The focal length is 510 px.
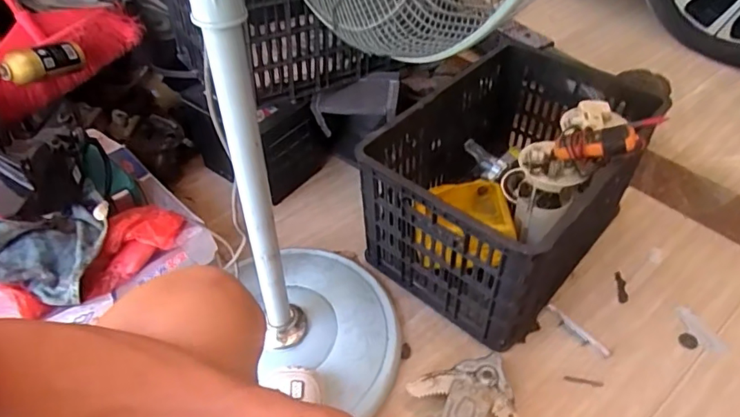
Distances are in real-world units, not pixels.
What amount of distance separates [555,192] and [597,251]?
21.0 centimetres

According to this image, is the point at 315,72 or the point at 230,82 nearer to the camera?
the point at 230,82

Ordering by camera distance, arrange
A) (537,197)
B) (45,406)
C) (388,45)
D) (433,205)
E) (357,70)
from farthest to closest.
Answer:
(357,70) → (537,197) → (433,205) → (388,45) → (45,406)

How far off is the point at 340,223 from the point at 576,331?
488 mm

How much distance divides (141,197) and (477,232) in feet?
1.939

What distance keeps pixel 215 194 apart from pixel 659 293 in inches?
35.68

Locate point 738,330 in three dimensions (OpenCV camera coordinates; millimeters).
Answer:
(616, 203, 850)

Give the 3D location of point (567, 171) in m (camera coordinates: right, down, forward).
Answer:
(0.319, -0.060, 0.824)

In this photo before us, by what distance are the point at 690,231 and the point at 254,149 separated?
2.886ft

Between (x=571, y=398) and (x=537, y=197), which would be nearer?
(x=571, y=398)

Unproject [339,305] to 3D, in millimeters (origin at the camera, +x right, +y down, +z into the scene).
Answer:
(-52, 166, 873)

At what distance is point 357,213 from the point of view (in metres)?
1.073

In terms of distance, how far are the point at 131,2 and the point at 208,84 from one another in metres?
0.727

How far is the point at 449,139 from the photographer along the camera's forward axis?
105.7 cm

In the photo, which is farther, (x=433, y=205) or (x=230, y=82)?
(x=433, y=205)

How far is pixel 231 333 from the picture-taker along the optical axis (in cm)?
35.6

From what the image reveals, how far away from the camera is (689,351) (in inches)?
32.63

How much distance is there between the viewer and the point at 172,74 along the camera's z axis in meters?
1.057

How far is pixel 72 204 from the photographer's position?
2.706 ft

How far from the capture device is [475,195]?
1004 mm

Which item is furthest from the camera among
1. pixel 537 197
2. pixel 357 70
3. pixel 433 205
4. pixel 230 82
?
pixel 357 70

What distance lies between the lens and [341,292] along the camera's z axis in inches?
35.03

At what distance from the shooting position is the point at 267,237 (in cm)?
67.5
